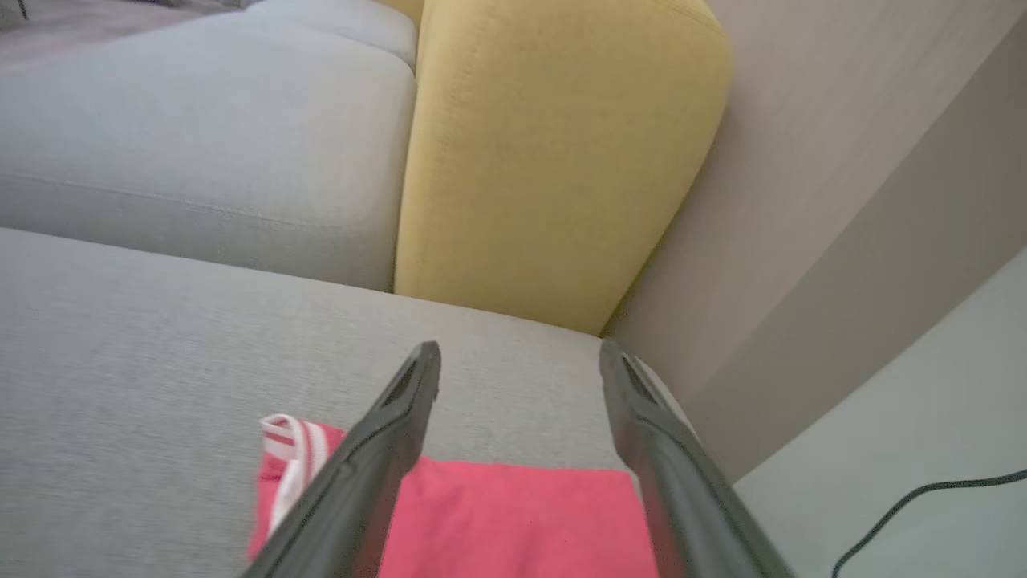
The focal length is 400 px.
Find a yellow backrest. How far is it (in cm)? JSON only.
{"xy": [572, 87], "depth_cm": 35.5}
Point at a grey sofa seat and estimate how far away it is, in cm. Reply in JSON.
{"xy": [204, 139], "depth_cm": 47.5}
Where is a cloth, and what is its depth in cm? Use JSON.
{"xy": [490, 520], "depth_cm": 19.6}
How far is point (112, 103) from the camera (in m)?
0.461
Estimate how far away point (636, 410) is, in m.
0.083
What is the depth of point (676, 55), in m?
0.363
